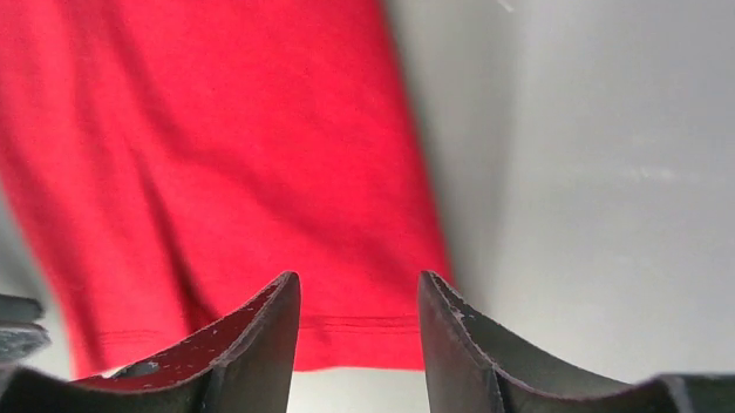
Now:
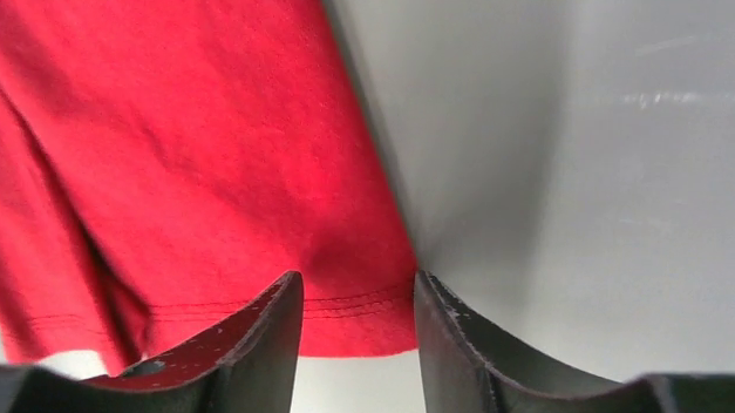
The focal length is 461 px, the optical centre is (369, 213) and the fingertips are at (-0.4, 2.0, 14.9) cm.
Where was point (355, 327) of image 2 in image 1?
[408, 342]
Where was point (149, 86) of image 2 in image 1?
[256, 140]
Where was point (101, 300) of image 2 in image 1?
[179, 318]
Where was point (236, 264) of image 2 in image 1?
[311, 287]
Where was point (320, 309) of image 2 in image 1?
[378, 325]
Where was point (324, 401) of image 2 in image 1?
[372, 410]
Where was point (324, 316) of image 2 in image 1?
[381, 332]
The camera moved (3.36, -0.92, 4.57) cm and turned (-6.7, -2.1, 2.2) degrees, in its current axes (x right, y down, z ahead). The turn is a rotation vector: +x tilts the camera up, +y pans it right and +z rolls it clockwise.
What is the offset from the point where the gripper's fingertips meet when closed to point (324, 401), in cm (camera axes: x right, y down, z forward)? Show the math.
Same point in image 1: (372, 410)
Lens distortion: small
With the camera's turn undone = (372, 410) rotated by (6.7, 2.1, -2.2) degrees = (395, 349)
Shift in x = 395 − 324 = 71 px
Pixels from centre = 395 − 369 = 26 px
Depth = (focal length × move right − pixels from centre × move ahead) / shift = (461 × 3.36 − 26 × 4.57) / 71 = (1548.96 − 118.82) / 71 = 1430.14 / 71 = 20.1 cm
Right of the camera = (x − centre x) × depth / focal length = (324 − 369) × 20.1 / 461 = -2.0 cm
Down from the camera = (y − centre y) × depth / focal length = (401 − 213) × 20.1 / 461 = 8.2 cm
Offset = (right, down, depth) − fingertips = (-2.0, 8.2, 20.1) − (-0.4, 2.0, 14.9) = (-1.6, 6.2, 5.2) cm
Would the fingertips close on that exact spot? no
